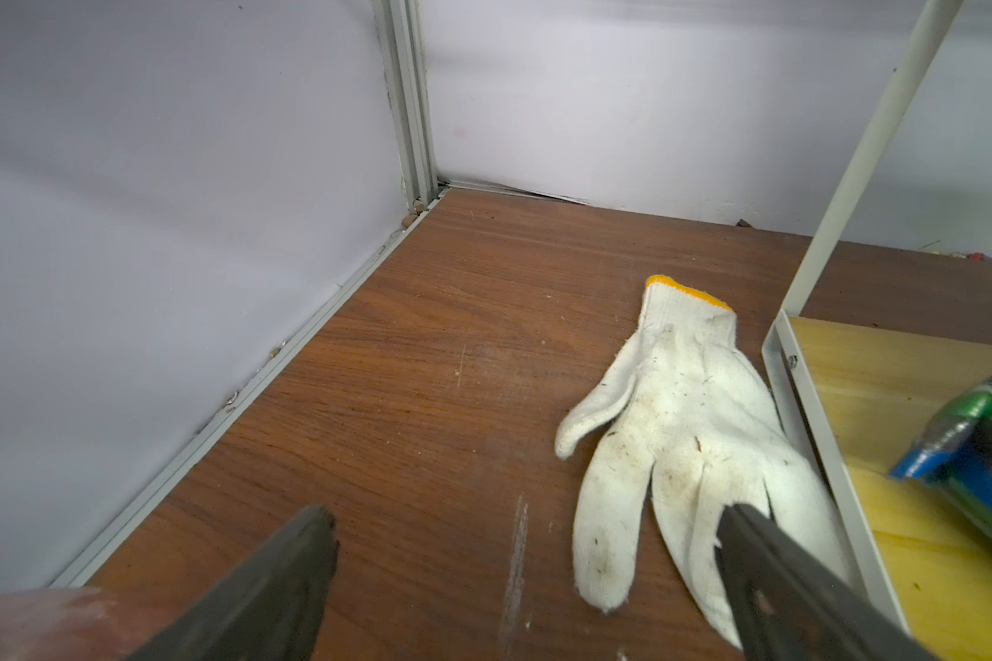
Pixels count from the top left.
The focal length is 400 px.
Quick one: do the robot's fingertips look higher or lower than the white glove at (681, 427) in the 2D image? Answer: In the 2D image, the robot's fingertips appear lower than the white glove at (681, 427).
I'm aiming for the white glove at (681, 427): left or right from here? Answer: In the photo, the white glove at (681, 427) is found to the right of the gripper.
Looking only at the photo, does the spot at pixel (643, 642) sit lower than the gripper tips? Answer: Yes.
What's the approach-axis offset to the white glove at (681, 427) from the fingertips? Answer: Counting only the direction the gripper points, the white glove at (681, 427) is ahead of the jaw tips by 0.097 metres.
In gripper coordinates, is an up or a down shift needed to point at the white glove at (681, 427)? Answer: In the tool frame, the vertical direction toward the white glove at (681, 427) is down.
